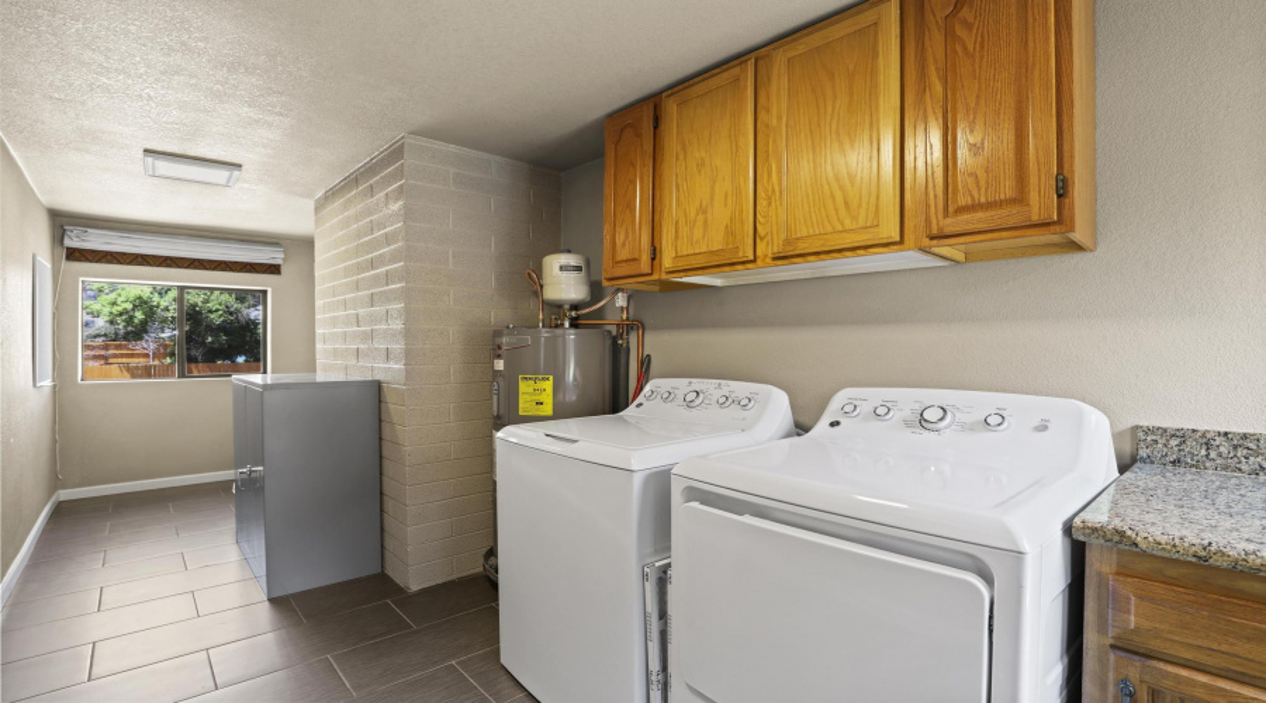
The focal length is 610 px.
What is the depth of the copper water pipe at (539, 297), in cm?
319.1
